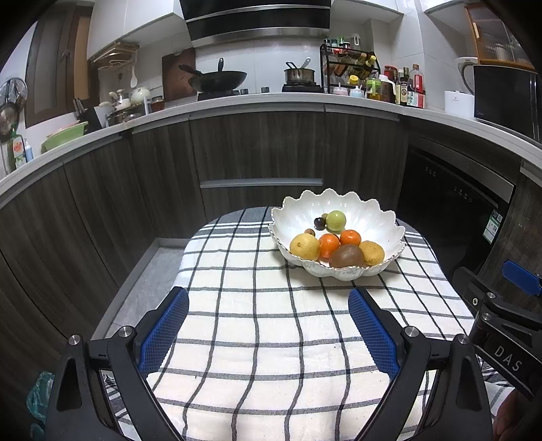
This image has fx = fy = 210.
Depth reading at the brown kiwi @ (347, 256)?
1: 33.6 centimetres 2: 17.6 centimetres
1
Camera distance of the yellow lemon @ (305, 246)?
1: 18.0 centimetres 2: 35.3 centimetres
2
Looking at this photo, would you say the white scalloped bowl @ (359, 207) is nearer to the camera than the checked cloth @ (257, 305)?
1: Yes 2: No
2
